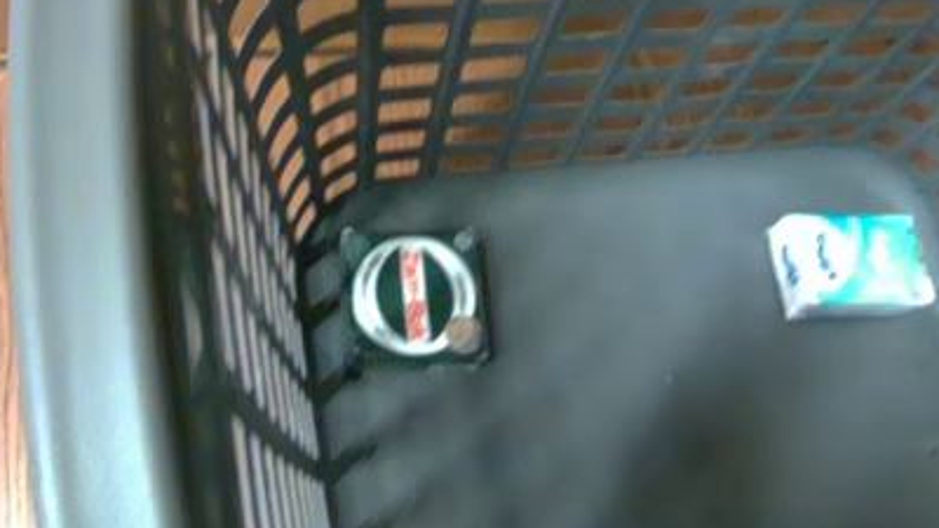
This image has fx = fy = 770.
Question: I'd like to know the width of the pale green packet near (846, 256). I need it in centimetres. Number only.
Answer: 5.4

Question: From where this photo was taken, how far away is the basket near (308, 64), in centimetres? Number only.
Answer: 25.8

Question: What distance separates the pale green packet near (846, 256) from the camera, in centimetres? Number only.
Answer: 38.6

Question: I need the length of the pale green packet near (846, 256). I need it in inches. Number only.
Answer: 3.1

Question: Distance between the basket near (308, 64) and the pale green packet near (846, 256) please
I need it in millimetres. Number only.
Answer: 284

